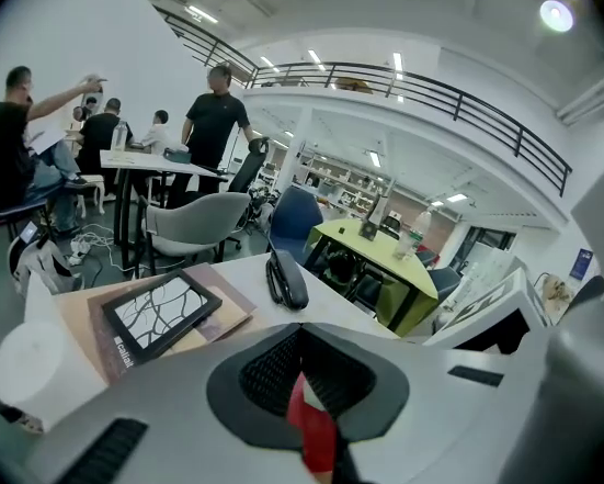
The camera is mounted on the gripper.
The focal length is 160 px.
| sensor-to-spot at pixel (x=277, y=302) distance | 34 cm |
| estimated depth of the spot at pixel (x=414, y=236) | 79 cm |
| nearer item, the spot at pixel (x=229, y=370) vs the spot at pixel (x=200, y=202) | The spot at pixel (x=229, y=370) |
